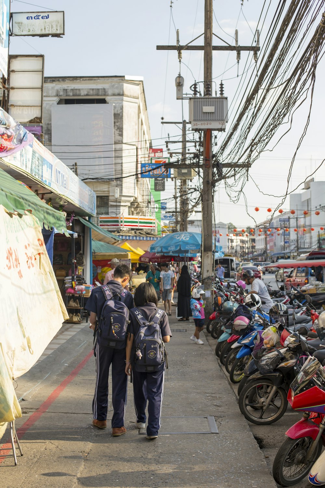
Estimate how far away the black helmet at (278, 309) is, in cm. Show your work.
Edge pixels: (269, 310), (288, 310)
Physical span ≈ 30.1 cm
Span in pixels = 288 - 269 = 19 px
Focal length ≈ 470 px
Depth = focal length * physical span / span in pixels = 470 * 30.1 / 19 = 744.6 cm
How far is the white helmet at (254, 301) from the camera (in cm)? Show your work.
Edge pixels: (244, 301), (261, 301)
Physical span ≈ 30.2 cm
Span in pixels = 261 - 244 = 17 px
Depth = focal length * physical span / span in pixels = 470 * 30.2 / 17 = 834.9 cm
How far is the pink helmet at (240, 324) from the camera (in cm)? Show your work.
Edge pixels: (245, 316), (236, 331)
Physical span ≈ 28.3 cm
Span in pixels = sqrt((245 - 236)^2 + (331 - 316)^2) = 17 px
Depth = focal length * physical span / span in pixels = 470 * 28.3 / 17 = 782.4 cm
